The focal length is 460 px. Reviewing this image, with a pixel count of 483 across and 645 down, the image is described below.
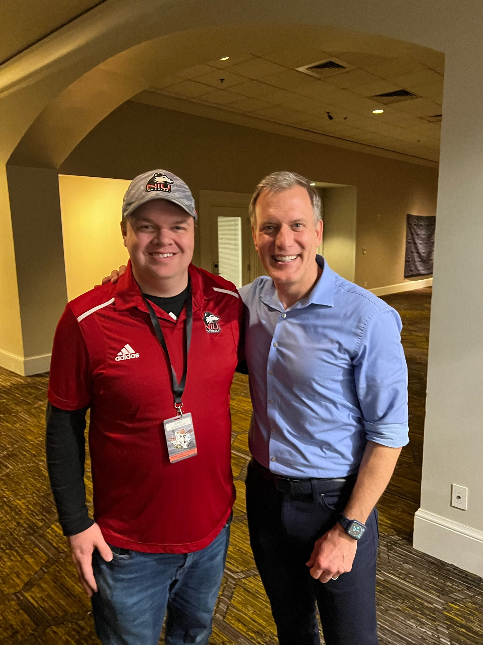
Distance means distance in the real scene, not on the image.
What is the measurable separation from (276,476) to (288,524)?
0.13 m

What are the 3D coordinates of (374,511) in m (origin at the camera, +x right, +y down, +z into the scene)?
(0.38, 0.54, 1.33)

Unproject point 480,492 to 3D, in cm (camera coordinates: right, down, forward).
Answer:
(110, 78, 214)

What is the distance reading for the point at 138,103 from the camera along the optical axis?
6.11m

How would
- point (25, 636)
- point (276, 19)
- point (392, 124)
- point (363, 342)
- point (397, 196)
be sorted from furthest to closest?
point (397, 196)
point (392, 124)
point (276, 19)
point (25, 636)
point (363, 342)

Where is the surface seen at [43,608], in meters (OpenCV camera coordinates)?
(-0.87, 1.25, 2.04)

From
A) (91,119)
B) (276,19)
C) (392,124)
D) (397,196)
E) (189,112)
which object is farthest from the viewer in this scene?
(397,196)

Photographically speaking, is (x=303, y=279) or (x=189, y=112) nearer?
(x=303, y=279)

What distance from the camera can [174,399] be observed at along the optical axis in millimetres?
1159

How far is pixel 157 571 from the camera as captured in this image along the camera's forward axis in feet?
4.03

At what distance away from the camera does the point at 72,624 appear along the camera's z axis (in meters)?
1.95

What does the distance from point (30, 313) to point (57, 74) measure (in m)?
2.60

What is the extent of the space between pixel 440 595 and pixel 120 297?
198cm

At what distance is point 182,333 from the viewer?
3.97 feet

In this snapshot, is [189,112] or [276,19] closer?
[276,19]

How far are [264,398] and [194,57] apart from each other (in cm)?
319

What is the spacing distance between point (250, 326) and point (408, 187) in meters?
12.0

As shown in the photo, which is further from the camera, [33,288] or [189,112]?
[189,112]

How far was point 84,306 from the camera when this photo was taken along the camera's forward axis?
114 cm

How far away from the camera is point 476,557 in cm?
219

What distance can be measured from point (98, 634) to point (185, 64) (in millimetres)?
3814

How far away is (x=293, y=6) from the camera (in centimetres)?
251

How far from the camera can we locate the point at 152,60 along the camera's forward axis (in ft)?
12.2
